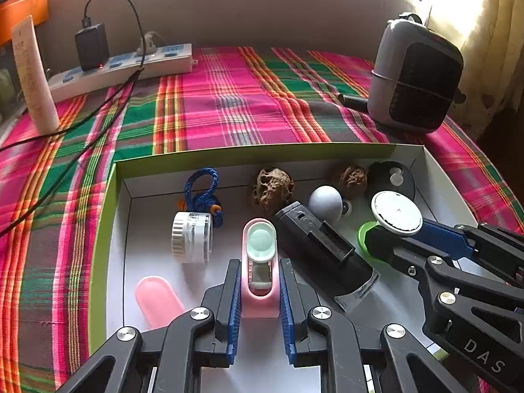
In a mirror-image copy of this picture, where would the grey ball be relative to the white jar: left or right?
left
If the pink cap @ (159,300) and the grey ball were packed in a box in reverse order from how the photo shows them, which side would the grey ball be on, left or right?
left
If the mint green lens were mistakenly moved to exactly where the pink cap @ (159,300) is, would it shift to the left or right?
left
If the pink cap @ (159,300) and the grey ball swapped places, would the pink cap @ (159,300) end up farther from the camera than it is now?
yes
